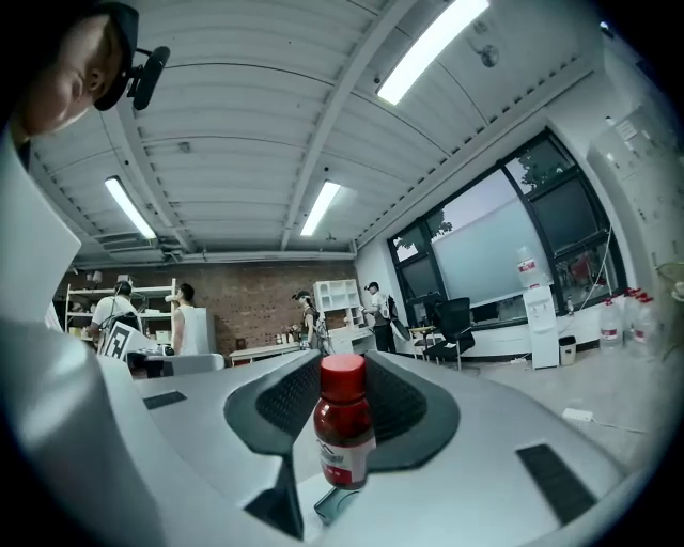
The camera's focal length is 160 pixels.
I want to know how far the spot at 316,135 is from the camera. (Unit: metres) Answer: Roughly 1.30 meters.
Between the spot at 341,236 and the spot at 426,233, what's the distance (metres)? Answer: Around 2.02 meters, point to point.
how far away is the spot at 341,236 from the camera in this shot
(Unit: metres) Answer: About 4.00 meters.
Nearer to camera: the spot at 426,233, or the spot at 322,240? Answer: The spot at 426,233.
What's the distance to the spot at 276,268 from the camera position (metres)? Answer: 3.58 meters, roughly.
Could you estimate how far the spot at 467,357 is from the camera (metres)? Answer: It's about 1.96 meters away.
